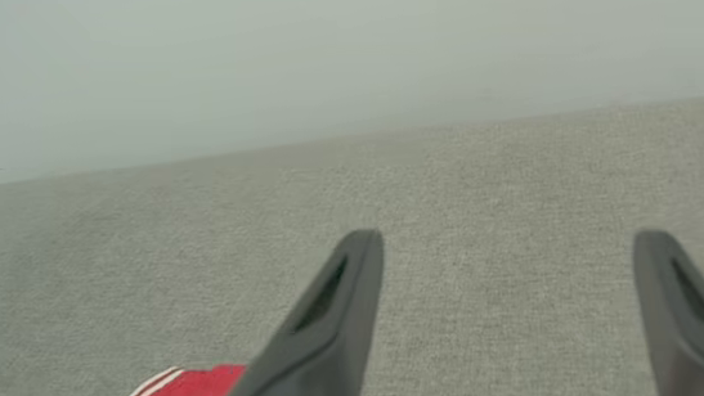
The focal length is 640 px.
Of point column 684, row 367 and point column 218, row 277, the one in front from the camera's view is point column 684, row 367.
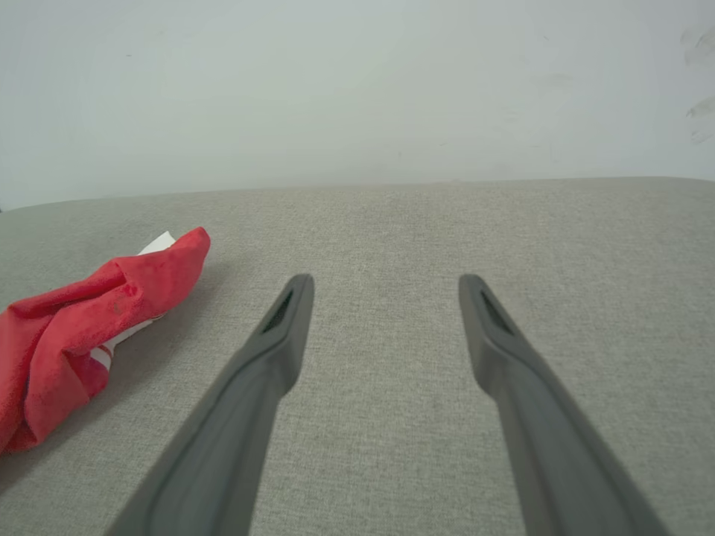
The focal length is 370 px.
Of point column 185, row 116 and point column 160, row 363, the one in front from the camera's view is point column 160, row 363.
